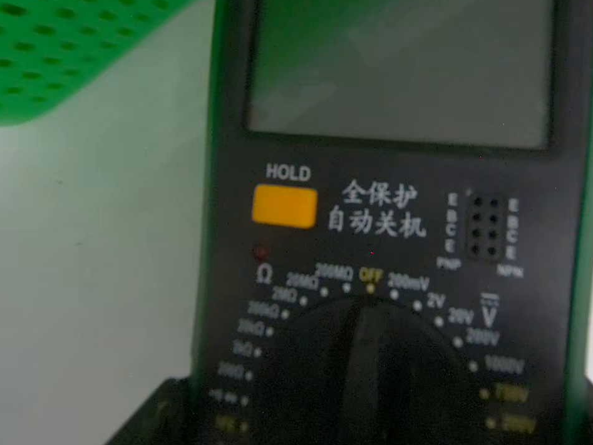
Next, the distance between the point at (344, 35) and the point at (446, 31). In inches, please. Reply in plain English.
A string stretched from the point at (344, 35) to the point at (446, 31) would measure 0.9 inches.
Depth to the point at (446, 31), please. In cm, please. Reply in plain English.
The range from the camera to the point at (446, 31) is 7.8 centimeters.
